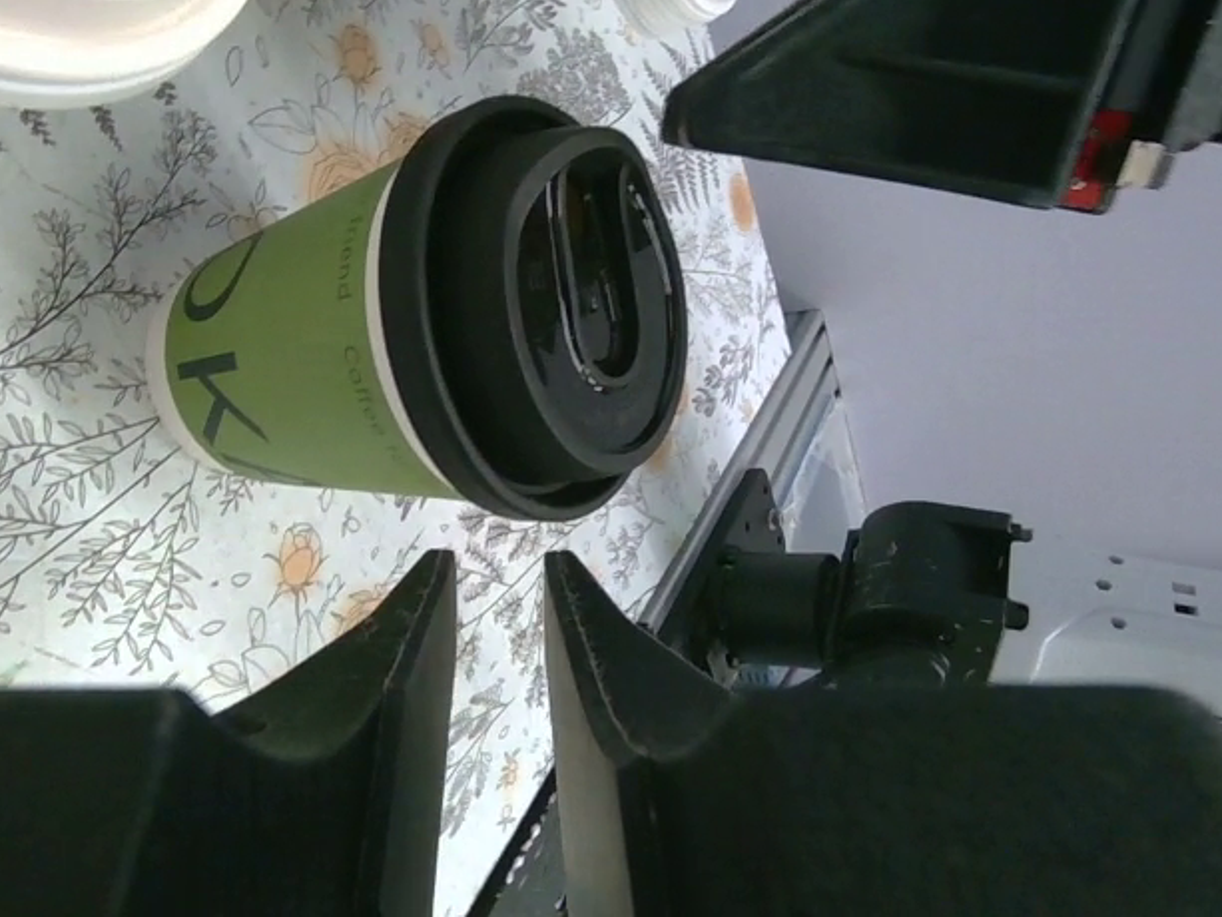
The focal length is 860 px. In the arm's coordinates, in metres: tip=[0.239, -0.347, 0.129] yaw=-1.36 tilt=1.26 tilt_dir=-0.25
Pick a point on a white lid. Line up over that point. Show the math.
White lid: at (32, 30)
Going straight down, the gripper lands at: (131, 560)
Error right in the picture ≈ -0.082 m
Error up in the picture ≈ 0.056 m
Picture right, in the arm's axes = (cos(yaw), sin(yaw)) = (cos(-1.36), sin(-1.36)) = (0.209, -0.978)
Picture up, in the arm's axes = (-sin(yaw), cos(yaw)) = (0.978, 0.209)
Move = error right · picture right + error up · picture up = -0.082 · (0.209, -0.978) + 0.056 · (0.978, 0.209) = (0.038, 0.092) m
Goal = tip + move = (0.239, -0.347) + (0.038, 0.092) = (0.277, -0.255) m
Distance to move = √(0.038² + 0.092²) = 0.100 m
Lined up already (within 0.02 m)? 0.100 ≥ 0.02, so no
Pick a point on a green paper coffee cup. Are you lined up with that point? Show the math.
Green paper coffee cup: at (425, 343)
Going straight down, the gripper lands at: (131, 560)
Error right in the picture ≈ -0.009 m (measured parallel to the ground, though from here the point appears right of the landing spot)
Error up in the picture ≈ 0.038 m
Picture right, in the arm's axes = (cos(yaw), sin(yaw)) = (cos(-1.36), sin(-1.36)) = (0.209, -0.978)
Picture up, in the arm's axes = (-sin(yaw), cos(yaw)) = (0.978, 0.209)
Move = error right · picture right + error up · picture up = -0.009 · (0.209, -0.978) + 0.038 · (0.978, 0.209) = (0.035, 0.017) m
Goal = tip + move = (0.239, -0.347) + (0.035, 0.017) = (0.274, -0.330) m
Distance to move = √(0.035² + 0.017²) = 0.039 m
Lined up (within 0.02 m)? 0.039 ≥ 0.02, so no
